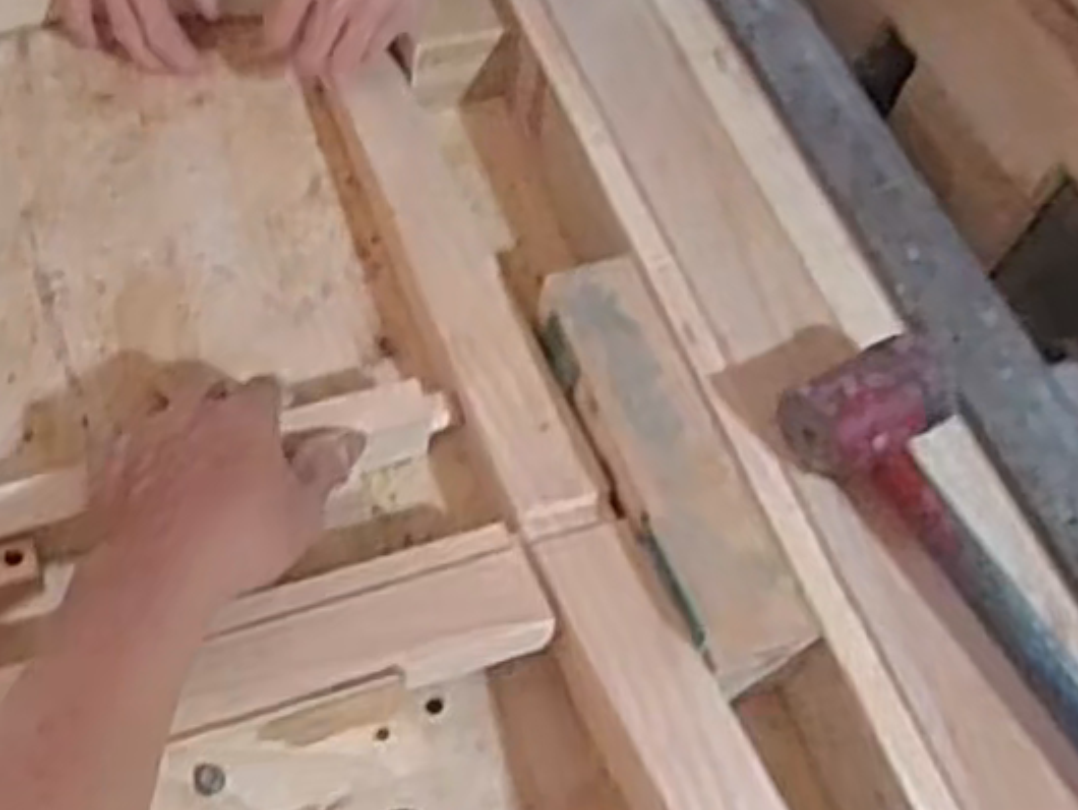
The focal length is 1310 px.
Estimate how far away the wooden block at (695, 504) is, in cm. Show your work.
Edge pixels: (571, 267), (781, 670)
Physical span ≈ 21.9 cm
Span in pixels = √((781 - 571)² + (670 - 267)²) = 454 px
Depth = focal length × physical span / span in pixels = 1310 × 21.9 / 454 = 63.2 cm
